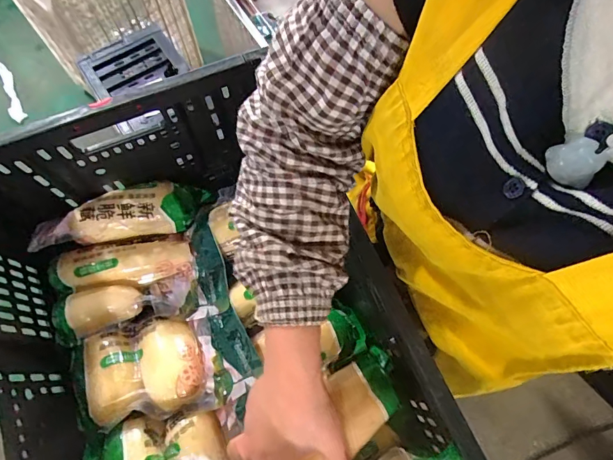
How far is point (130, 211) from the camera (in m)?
0.519
